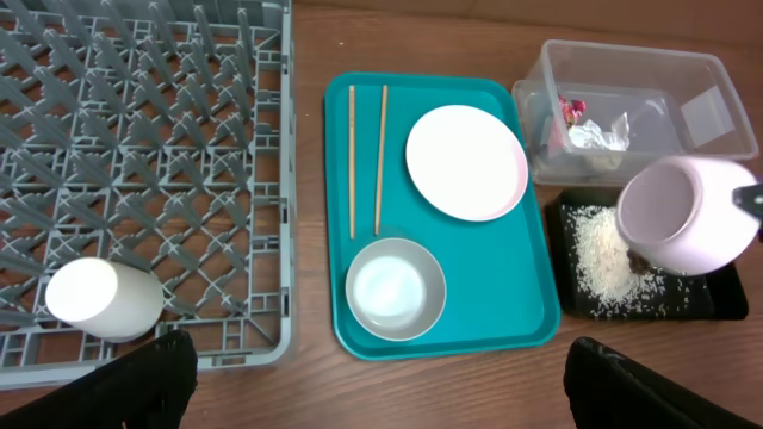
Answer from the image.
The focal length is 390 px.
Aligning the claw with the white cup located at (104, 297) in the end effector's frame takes 24.1 cm left and 13.8 cm down.
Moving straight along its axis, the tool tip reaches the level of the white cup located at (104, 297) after 19.6 cm.
